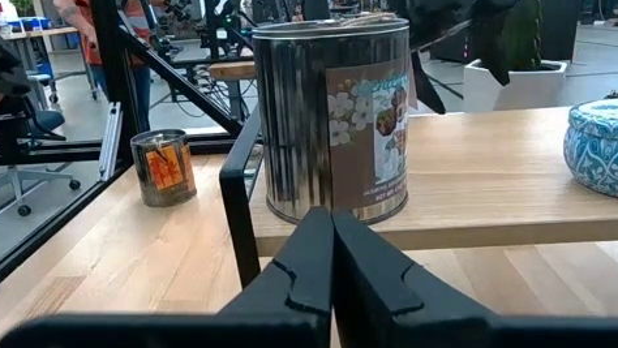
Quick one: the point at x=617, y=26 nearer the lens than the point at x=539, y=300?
No.
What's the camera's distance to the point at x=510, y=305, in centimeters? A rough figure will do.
36 cm.
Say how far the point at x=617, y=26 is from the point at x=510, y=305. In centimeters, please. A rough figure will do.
641 cm.
